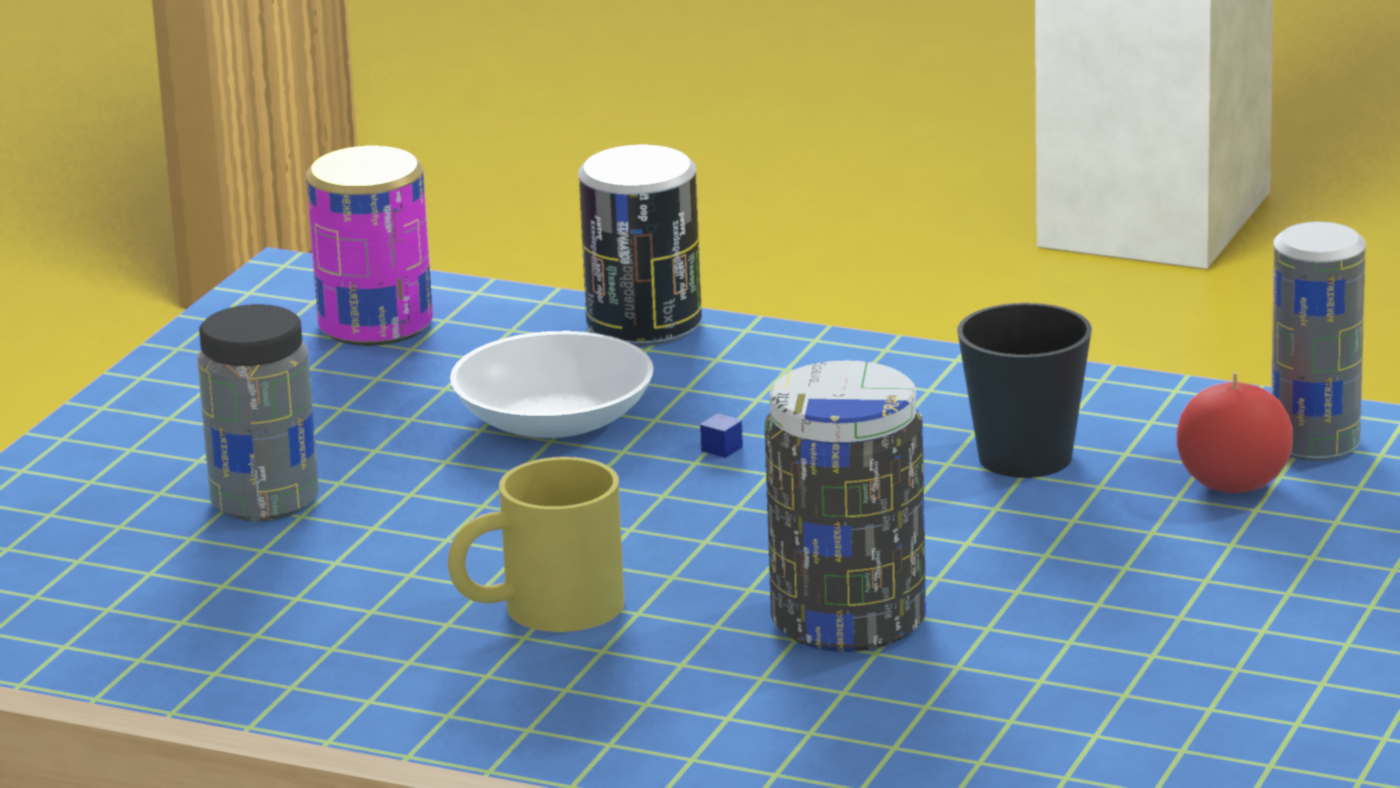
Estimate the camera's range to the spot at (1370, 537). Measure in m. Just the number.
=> 2.58
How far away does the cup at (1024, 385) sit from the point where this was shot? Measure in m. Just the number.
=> 2.63
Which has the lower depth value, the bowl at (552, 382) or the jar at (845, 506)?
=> jar
